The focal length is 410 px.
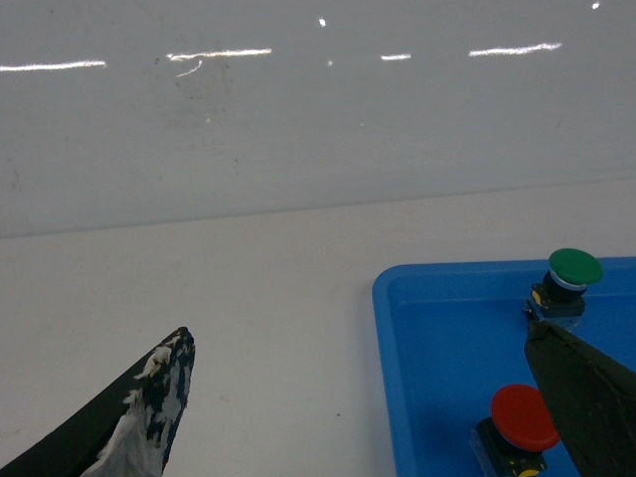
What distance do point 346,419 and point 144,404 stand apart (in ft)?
0.846

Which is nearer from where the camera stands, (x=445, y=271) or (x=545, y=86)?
(x=445, y=271)

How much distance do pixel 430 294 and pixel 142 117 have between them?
0.375 metres

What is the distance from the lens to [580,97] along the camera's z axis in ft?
1.661

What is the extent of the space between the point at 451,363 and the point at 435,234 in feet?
0.565

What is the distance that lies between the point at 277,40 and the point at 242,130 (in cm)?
10.7

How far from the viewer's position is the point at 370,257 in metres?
0.442

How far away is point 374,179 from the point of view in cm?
53.1

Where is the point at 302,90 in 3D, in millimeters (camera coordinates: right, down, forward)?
(-18, -172, 478)

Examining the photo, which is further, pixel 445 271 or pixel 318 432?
pixel 445 271

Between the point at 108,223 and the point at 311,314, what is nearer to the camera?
the point at 311,314

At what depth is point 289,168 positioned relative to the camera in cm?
51.6

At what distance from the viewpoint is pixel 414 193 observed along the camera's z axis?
54.3cm

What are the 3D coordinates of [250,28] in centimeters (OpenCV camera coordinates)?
(-7.3, -22.6, 44.7)

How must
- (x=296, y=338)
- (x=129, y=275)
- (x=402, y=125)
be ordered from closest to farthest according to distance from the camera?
(x=296, y=338)
(x=129, y=275)
(x=402, y=125)

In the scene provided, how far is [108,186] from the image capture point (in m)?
0.506

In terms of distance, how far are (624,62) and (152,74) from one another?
1.832ft

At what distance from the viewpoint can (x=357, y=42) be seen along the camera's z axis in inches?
18.13

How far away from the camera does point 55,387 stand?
0.343 meters

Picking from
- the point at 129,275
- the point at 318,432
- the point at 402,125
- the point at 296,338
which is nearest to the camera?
the point at 318,432

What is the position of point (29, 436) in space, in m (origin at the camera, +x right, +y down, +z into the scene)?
(-0.220, 0.151, 0.313)

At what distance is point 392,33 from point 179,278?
0.357m

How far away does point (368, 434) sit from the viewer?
29.5 centimetres
